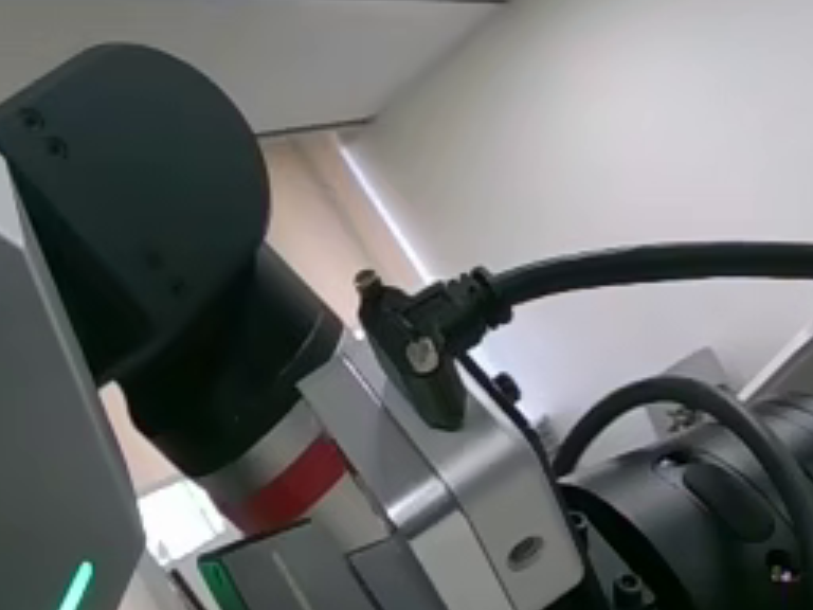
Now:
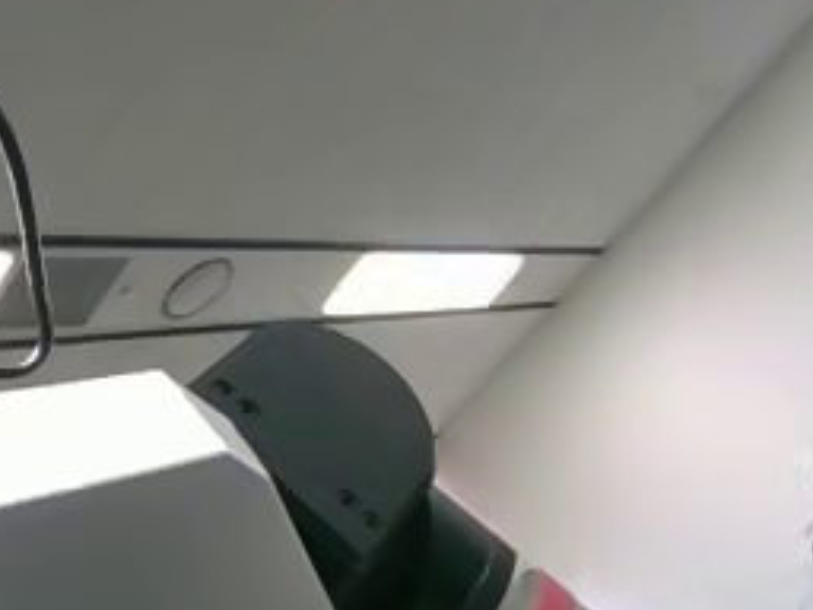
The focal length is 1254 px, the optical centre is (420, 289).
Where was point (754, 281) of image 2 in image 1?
[713, 3]
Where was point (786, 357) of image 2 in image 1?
[731, 86]
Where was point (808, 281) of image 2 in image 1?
[767, 11]
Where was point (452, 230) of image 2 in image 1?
out of view
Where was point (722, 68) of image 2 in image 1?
out of view
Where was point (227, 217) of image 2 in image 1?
out of view
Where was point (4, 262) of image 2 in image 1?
out of view
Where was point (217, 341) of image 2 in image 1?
[151, 0]
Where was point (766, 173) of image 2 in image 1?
out of view
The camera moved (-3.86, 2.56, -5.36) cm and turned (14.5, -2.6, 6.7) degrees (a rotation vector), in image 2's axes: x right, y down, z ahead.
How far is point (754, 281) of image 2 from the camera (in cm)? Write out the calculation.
Same point in image 1: (713, 3)
Lens distortion: small
Without the rotation = (713, 3) rotated by (-14.5, 2.6, -6.7) degrees = (748, 288)
Disparity in y = 288 - 281 = 7 px, too small to triangulate
Estimated depth ≈ 506.1 cm
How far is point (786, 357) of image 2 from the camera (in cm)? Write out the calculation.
Same point in image 1: (731, 86)
Lens distortion: small
Without the rotation = (731, 86) rotated by (-14.5, 2.6, -6.7) degrees = (781, 366)
Disparity in y = 366 - 357 = 9 px, too small to triangulate
Estimated depth ≈ 495.9 cm
